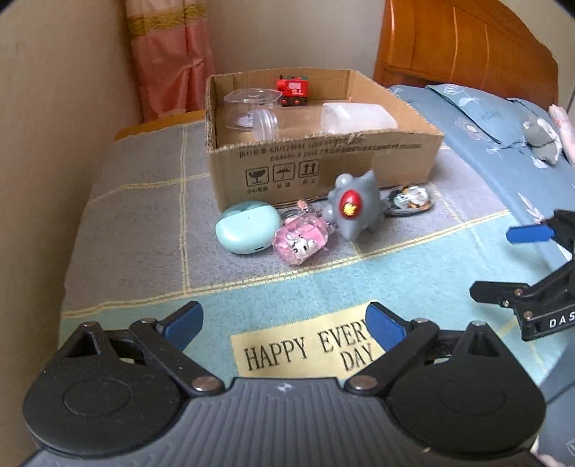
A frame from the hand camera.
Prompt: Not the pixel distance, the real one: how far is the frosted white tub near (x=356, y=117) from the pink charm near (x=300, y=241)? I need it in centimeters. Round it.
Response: Just about 17 centimeters.

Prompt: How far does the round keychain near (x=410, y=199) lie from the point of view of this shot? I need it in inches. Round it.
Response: Approximately 11 inches.

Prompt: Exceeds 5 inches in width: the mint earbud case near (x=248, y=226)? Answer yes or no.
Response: no

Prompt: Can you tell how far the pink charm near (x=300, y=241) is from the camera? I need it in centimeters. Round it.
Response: About 21 centimeters from the camera.

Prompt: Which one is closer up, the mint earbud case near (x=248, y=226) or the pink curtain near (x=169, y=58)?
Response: The mint earbud case sits closer.

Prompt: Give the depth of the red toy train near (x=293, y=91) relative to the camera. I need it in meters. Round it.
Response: The camera is 0.37 meters from the red toy train near (x=293, y=91).

